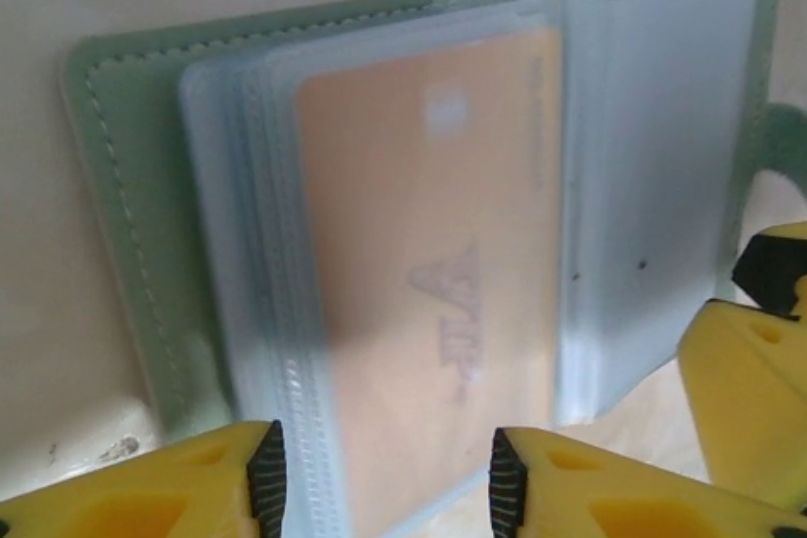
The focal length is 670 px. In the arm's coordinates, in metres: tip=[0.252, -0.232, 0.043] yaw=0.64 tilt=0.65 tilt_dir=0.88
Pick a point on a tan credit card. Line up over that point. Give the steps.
Tan credit card: at (431, 151)
Where the gripper would land: (318, 393)
Error right in the picture ≈ 0.023 m
Error up in the picture ≈ 0.038 m
Picture right, in the arm's axes = (cos(yaw), sin(yaw)) = (cos(0.64), sin(0.64)) = (0.802, 0.597)
Picture up, in the arm's axes = (-sin(yaw), cos(yaw)) = (-0.597, 0.802)
Move = error right * picture right + error up * picture up = 0.023 * (0.802, 0.597) + 0.038 * (-0.597, 0.802) = (-0.004, 0.044) m
New position = tip + move = (0.252, -0.232) + (-0.004, 0.044) = (0.248, -0.188) m
Length of the move = sqrt((-0.004)^2 + 0.044^2) = 0.044 m
Lined up already (within 0.02 m)? 0.044 >= 0.02, so no
